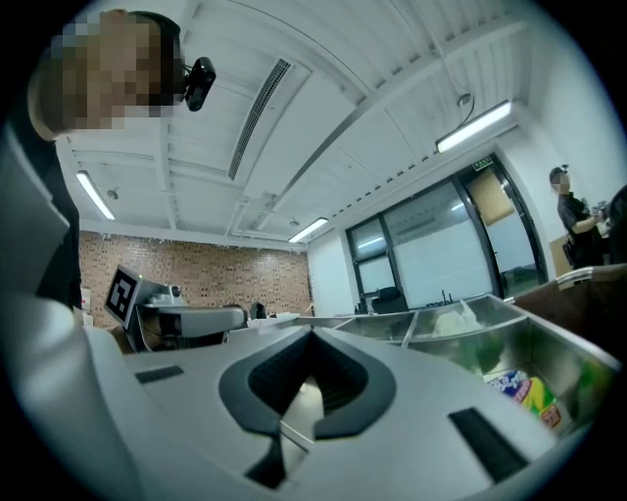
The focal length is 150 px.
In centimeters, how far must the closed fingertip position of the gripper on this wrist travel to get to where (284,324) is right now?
64.0

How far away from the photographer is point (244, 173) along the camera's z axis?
1.60 metres

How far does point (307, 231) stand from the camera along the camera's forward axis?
301.4 cm

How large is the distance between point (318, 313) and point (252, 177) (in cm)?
344.0

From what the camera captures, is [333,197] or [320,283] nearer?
[333,197]

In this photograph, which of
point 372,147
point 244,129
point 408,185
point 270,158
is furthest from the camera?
point 408,185

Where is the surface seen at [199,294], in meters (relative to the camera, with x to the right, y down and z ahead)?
(-2.332, 0.920, 2.536)

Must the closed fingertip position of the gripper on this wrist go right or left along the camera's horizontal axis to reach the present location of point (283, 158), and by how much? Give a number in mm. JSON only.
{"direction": "left", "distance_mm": 311}

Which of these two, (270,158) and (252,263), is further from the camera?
(252,263)

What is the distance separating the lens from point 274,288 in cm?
353.4

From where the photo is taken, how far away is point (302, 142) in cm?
129.0

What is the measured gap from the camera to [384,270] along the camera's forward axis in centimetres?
278.2

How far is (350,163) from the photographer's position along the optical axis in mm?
2015

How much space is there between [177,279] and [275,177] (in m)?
2.80

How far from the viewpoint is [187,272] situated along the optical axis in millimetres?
2504

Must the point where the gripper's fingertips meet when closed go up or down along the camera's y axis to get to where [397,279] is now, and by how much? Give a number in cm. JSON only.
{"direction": "down", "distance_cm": 52.0}

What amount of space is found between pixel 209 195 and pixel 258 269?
197.9 centimetres

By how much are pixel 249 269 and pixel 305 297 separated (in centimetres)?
166.2

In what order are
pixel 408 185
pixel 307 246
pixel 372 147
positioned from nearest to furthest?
pixel 372 147 → pixel 408 185 → pixel 307 246

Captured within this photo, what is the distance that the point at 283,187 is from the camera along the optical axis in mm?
1886

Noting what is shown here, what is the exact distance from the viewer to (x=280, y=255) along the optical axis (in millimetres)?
3885

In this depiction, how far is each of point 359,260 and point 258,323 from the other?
2.74 metres

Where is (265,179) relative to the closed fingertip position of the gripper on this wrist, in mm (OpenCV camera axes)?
(-576, -922, 1588)

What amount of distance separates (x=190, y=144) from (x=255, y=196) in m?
1.07

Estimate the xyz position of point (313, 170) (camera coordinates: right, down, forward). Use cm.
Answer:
(0.1, -102.5, 179.3)

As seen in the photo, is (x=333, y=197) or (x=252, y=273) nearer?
(x=333, y=197)

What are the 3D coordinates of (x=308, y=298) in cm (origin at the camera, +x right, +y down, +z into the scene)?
(-13.3, 137.4, 396.9)
